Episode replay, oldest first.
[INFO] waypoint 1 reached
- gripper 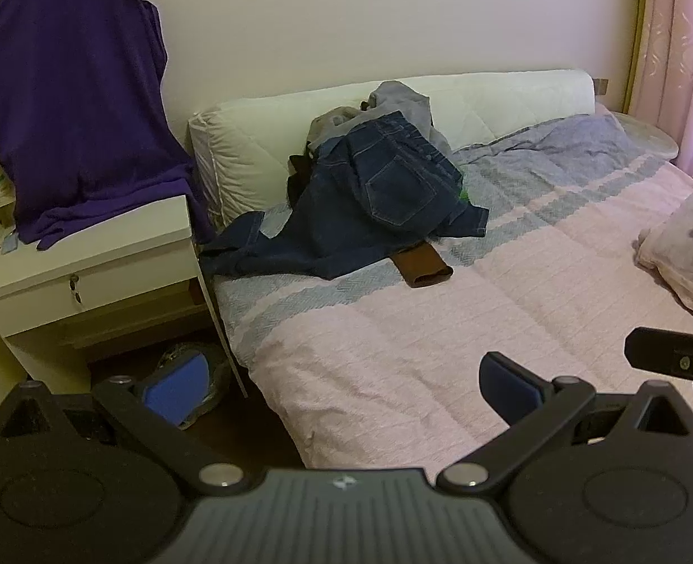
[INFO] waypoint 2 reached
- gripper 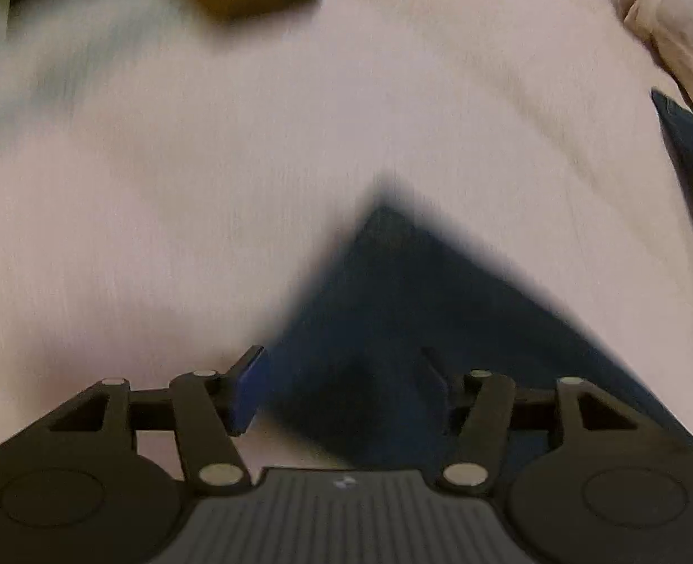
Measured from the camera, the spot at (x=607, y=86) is 13.0 inches away.
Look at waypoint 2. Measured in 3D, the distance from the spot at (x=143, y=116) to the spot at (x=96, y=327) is 4.9 inches.
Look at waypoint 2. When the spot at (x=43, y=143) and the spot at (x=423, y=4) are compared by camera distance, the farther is the spot at (x=423, y=4).
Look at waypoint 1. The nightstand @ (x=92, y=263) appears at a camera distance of 29.7 inches.
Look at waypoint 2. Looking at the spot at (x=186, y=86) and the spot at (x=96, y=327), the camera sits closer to the spot at (x=96, y=327).
